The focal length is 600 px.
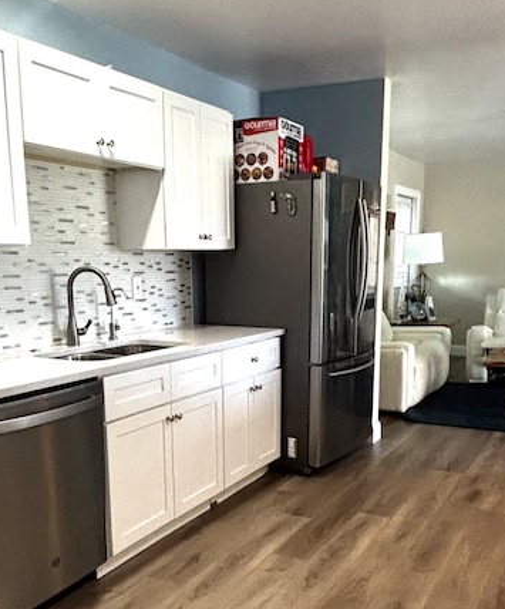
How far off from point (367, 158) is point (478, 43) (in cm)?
93

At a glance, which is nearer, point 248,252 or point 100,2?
point 100,2

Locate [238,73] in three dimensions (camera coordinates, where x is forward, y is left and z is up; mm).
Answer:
(3797, 89, 1402)

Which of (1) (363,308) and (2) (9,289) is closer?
(2) (9,289)

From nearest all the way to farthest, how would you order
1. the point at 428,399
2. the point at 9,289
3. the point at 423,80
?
the point at 9,289, the point at 423,80, the point at 428,399

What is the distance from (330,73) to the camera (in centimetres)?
379

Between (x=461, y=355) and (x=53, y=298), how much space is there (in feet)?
18.5

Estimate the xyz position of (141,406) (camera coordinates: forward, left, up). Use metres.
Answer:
(2.45, 0.46, -0.43)

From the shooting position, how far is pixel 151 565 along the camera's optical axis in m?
2.47

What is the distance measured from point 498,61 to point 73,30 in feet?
7.68

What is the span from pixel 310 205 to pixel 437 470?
175cm

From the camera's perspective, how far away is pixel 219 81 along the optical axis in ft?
12.7

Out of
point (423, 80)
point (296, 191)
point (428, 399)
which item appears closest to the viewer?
point (296, 191)

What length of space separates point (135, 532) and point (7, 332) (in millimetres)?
1006

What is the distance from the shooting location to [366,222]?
3.63 meters

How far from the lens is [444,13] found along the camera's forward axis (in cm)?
287

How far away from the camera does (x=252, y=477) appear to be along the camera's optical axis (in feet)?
11.2

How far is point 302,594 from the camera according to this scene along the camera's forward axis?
2.24 meters

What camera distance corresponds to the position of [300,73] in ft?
12.4

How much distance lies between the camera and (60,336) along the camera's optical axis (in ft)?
9.14

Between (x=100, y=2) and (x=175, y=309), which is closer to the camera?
(x=100, y=2)

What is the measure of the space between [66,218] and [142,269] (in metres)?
0.60

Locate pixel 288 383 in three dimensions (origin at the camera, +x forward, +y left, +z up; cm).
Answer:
(349, -21, -47)
